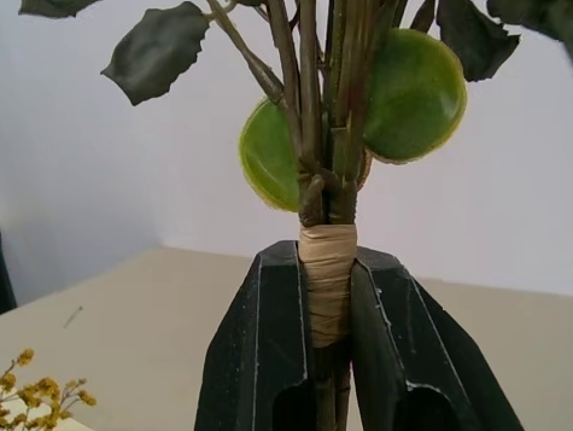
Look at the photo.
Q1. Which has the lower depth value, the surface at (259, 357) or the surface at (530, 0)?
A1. the surface at (259, 357)

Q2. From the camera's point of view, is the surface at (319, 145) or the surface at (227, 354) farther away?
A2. the surface at (319, 145)

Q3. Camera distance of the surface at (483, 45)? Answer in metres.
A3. ~0.10 m

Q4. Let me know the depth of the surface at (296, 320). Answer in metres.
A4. ~0.07 m

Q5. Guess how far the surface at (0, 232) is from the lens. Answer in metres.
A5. ~1.16 m

